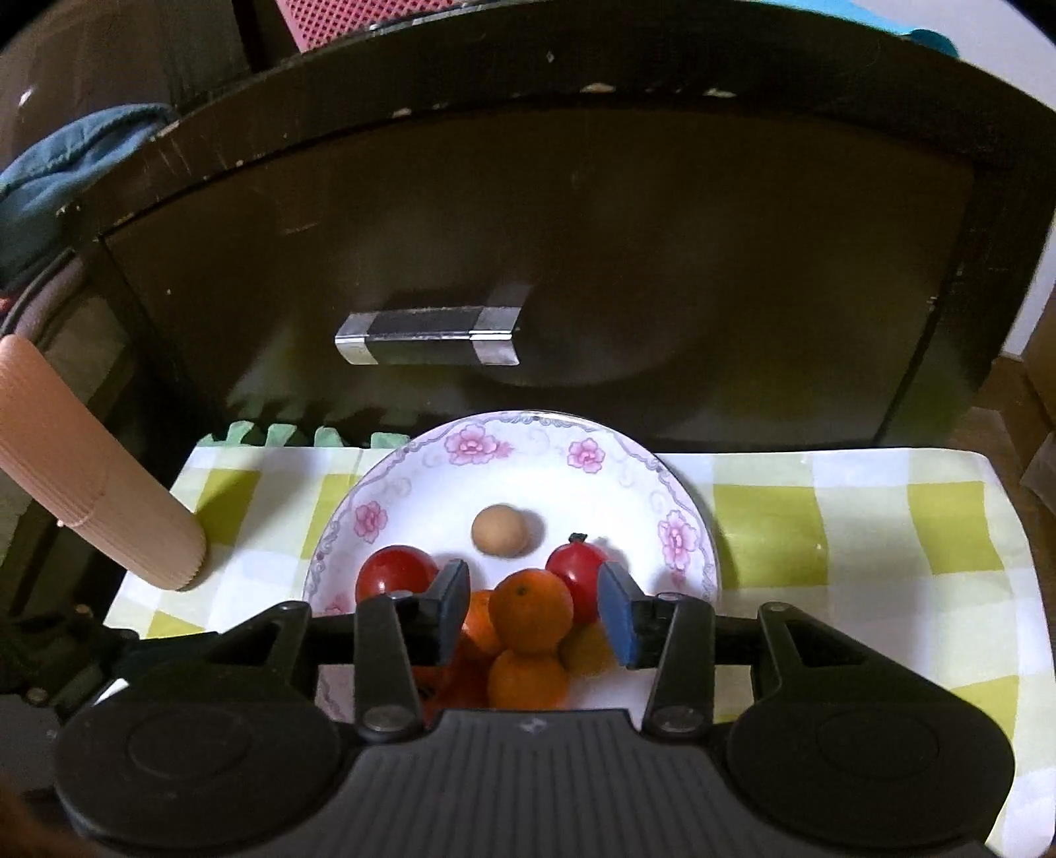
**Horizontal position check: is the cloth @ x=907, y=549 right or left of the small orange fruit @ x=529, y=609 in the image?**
right

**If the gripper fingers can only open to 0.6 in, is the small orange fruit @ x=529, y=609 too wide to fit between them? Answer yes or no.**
yes

